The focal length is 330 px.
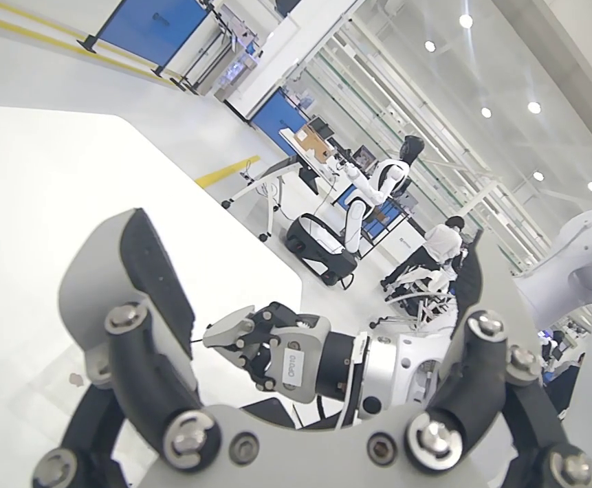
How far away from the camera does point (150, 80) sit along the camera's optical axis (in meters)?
3.81

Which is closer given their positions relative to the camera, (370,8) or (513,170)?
(370,8)

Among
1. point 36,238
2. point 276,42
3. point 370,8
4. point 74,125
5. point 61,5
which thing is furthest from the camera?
point 370,8

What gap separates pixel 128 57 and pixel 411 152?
3.19 m

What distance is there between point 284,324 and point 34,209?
1.077ft

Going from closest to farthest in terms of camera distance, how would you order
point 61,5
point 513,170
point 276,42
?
point 61,5 → point 276,42 → point 513,170

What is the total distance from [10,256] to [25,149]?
0.20m

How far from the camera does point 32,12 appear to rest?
2245 mm

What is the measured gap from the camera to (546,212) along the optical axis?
17.123 ft

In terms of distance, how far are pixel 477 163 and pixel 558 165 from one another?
45.76 inches

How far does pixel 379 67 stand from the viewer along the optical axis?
16.883ft

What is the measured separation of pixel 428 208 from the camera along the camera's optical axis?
5.57 meters

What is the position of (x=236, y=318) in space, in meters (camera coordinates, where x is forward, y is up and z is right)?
(0.312, -0.069, -0.054)

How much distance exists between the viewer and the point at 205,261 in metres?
0.60

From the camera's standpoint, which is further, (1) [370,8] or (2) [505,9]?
(1) [370,8]

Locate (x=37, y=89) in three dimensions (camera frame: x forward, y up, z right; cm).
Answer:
(186.5, 90.0, -152.2)

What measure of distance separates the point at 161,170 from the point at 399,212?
4.37m

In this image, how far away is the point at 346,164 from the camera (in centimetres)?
265.1

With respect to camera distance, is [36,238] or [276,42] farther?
[276,42]

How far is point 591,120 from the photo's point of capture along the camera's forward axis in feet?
12.68

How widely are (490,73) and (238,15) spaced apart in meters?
3.89

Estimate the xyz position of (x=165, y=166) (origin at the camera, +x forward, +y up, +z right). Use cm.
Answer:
(75.3, 17.8, -29.9)

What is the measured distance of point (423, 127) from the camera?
17.158 ft
